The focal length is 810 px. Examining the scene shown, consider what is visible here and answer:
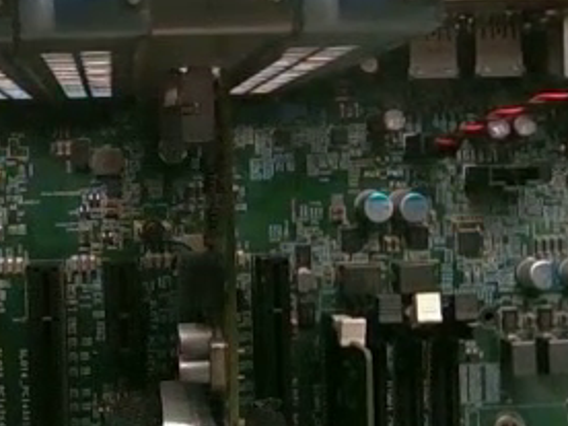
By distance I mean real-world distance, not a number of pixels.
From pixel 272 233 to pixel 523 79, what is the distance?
81 mm

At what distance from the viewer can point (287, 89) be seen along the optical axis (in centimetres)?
21.7

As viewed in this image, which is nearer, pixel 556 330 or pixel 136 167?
pixel 136 167

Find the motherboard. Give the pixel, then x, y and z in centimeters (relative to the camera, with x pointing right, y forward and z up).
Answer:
[11, 190], at (-7.4, 21.4, 0.6)

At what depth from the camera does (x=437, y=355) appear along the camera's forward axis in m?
0.24

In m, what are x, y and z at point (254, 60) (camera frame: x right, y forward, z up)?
(-0.006, 0.147, 0.028)

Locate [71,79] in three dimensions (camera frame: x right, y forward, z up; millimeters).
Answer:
(-44, 163, 28)

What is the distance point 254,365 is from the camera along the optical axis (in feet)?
0.74

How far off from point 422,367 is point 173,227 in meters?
0.08

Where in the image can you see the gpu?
(192, 422)

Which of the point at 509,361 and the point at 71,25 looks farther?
the point at 509,361

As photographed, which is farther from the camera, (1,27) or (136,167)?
(136,167)

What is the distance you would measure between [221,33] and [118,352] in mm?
127

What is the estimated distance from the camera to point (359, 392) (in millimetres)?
219

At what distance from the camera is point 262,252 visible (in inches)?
9.01

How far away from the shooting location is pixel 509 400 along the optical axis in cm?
24.5

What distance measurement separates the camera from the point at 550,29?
0.717 feet

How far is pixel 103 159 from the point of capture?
0.714ft

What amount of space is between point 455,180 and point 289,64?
0.10 meters
